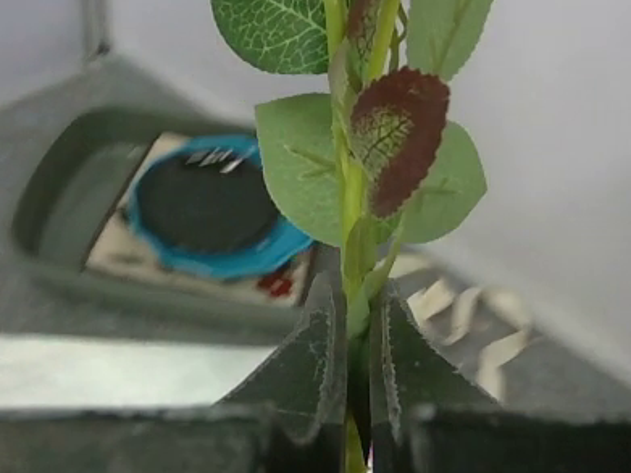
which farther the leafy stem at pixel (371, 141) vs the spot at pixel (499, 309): the spot at pixel (499, 309)
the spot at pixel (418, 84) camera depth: 8 centimetres
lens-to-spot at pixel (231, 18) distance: 13 centimetres
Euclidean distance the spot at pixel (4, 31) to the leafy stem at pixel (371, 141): 87 centimetres
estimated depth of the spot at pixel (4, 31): 82 centimetres
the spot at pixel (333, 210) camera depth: 13 centimetres
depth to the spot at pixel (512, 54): 58 centimetres
